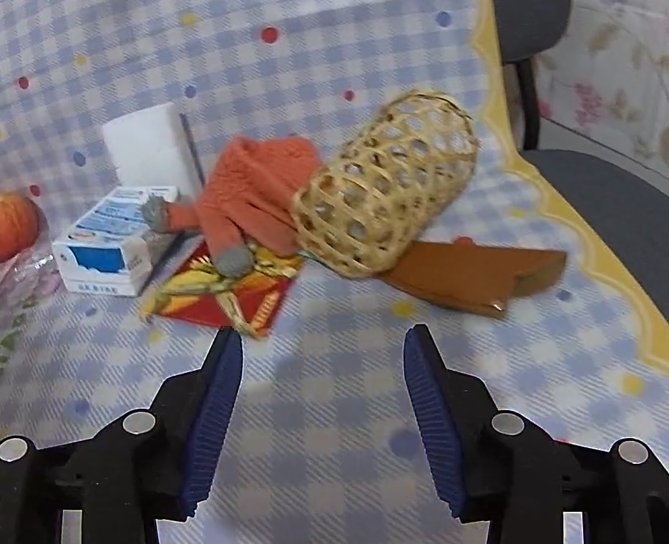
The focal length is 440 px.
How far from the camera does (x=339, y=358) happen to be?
0.231 m

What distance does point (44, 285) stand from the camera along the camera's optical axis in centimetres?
31.4

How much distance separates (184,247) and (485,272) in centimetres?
21.8

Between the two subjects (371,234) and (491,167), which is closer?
(371,234)

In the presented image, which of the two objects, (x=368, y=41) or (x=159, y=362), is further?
(x=368, y=41)

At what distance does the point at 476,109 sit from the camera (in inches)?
15.22

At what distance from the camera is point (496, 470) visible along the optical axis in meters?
0.067

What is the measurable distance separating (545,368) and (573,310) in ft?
0.157

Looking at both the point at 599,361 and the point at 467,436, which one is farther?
the point at 599,361

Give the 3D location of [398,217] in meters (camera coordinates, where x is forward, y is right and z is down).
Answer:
(0.240, 0.035, -0.030)

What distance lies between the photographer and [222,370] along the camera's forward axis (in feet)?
0.329

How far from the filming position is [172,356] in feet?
0.764

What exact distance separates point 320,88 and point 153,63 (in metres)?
0.157

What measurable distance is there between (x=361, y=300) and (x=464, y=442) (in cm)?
19.2

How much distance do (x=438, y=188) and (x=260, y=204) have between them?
128 mm

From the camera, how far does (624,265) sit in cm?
24.6

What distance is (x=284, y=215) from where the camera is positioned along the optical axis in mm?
312

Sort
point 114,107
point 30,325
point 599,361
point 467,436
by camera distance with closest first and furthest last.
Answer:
point 467,436
point 599,361
point 30,325
point 114,107

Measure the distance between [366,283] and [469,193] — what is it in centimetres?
13.5

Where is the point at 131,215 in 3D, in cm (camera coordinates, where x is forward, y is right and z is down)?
(30.7, -15.3, -4.1)

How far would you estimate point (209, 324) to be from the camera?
24.7 centimetres

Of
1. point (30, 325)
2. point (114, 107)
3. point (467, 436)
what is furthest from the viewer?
point (114, 107)

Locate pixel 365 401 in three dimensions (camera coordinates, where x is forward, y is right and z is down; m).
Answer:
(0.209, 0.015, 0.063)
